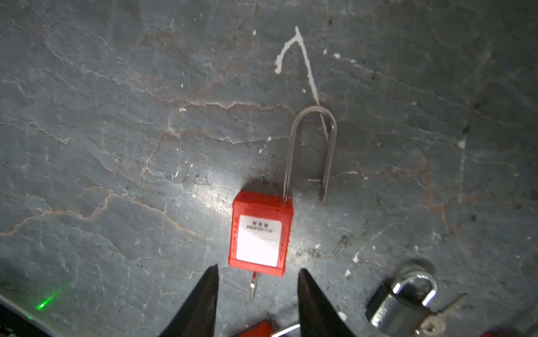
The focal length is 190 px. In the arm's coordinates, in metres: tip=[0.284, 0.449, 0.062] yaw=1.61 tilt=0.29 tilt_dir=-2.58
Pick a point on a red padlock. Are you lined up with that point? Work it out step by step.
Red padlock: at (262, 215)
Where the gripper would land: (262, 241)
Error right in the image ≈ 0.000 m
Error up in the image ≈ 0.017 m
Image right, in the arm's axes = (cos(yaw), sin(yaw)) = (cos(1.61), sin(1.61)) = (-0.039, 0.999)
Image up, in the arm's axes = (-sin(yaw), cos(yaw)) = (-0.999, -0.039)
Move = error right × image right + error up × image up = 0.000 × (-0.039, 0.999) + 0.017 × (-0.999, -0.039) = (-0.017, -0.001) m
New position = tip + move = (0.284, 0.449) + (-0.017, -0.001) = (0.267, 0.448) m
Length of the move = √((-0.017)² + (-0.001)²) = 0.017 m
Lined up (within 0.02 m)? 0.017 < 0.02, so yes
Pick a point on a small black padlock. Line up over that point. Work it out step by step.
Small black padlock: at (396, 316)
Where the gripper would land: (262, 241)
Error right in the image ≈ 0.093 m
Error up in the image ≈ -0.053 m
Image right, in the arm's axes = (cos(yaw), sin(yaw)) = (cos(1.61), sin(1.61)) = (-0.039, 0.999)
Image up, in the arm's axes = (-sin(yaw), cos(yaw)) = (-0.999, -0.039)
Move = error right × image right + error up × image up = 0.093 × (-0.039, 0.999) + (-0.053) × (-0.999, -0.039) = (0.049, 0.095) m
New position = tip + move = (0.284, 0.449) + (0.049, 0.095) = (0.333, 0.544) m
Length of the move = √(0.049² + 0.095²) = 0.107 m
Lined up before the move (within 0.02 m)? 0.107 ≥ 0.02, so no
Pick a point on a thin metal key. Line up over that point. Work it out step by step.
Thin metal key: at (434, 324)
Where the gripper would land: (262, 241)
Error right in the image ≈ 0.127 m
Error up in the image ≈ -0.067 m
Image right, in the arm's axes = (cos(yaw), sin(yaw)) = (cos(1.61), sin(1.61)) = (-0.039, 0.999)
Image up, in the arm's axes = (-sin(yaw), cos(yaw)) = (-0.999, -0.039)
Move = error right × image right + error up × image up = 0.127 × (-0.039, 0.999) + (-0.067) × (-0.999, -0.039) = (0.062, 0.129) m
New position = tip + move = (0.284, 0.449) + (0.062, 0.129) = (0.346, 0.578) m
Length of the move = √(0.062² + 0.129²) = 0.143 m
Lined up before the move (within 0.02 m)? 0.143 ≥ 0.02, so no
